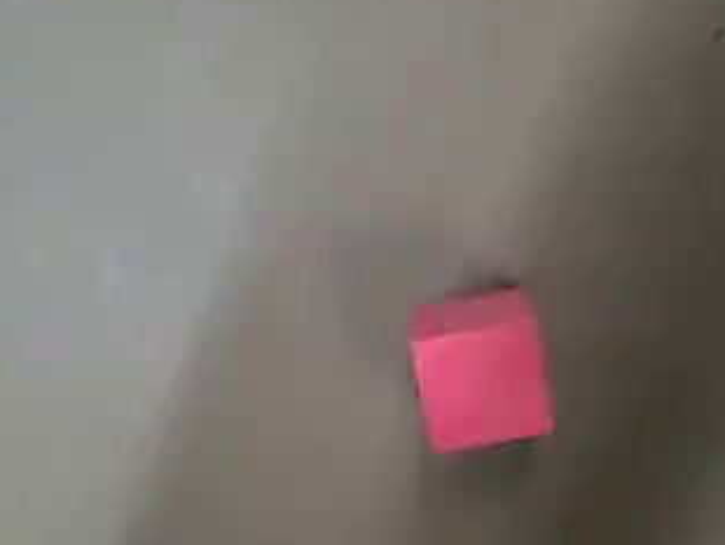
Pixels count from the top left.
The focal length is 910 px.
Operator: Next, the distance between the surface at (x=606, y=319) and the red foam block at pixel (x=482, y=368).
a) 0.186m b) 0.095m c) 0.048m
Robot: b) 0.095m
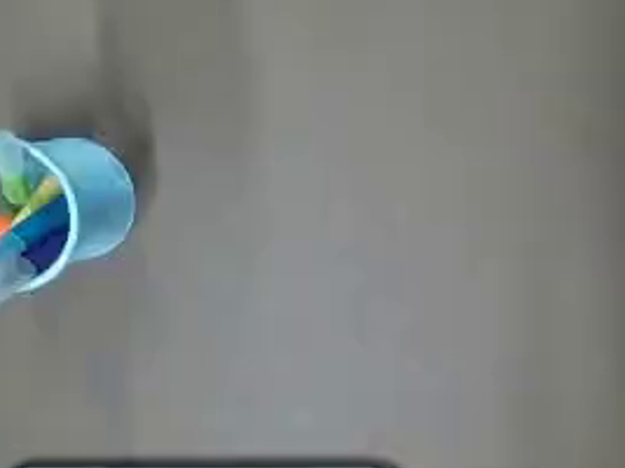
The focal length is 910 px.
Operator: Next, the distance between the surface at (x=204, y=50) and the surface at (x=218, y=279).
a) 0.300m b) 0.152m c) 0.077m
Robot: b) 0.152m
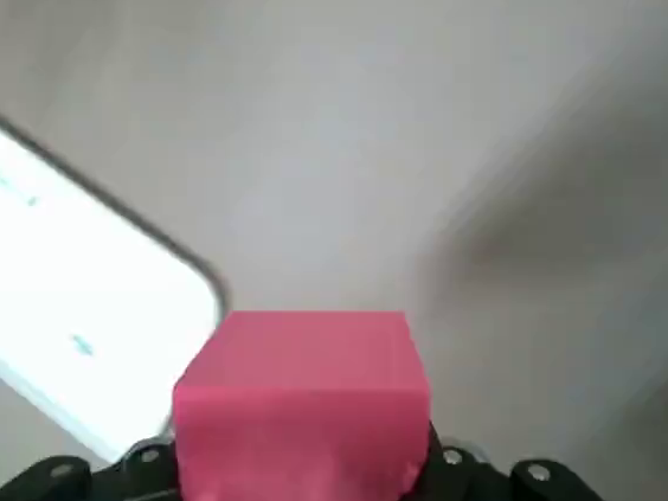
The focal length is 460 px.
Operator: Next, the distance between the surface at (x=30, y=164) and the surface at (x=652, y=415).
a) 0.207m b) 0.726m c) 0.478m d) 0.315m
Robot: c) 0.478m
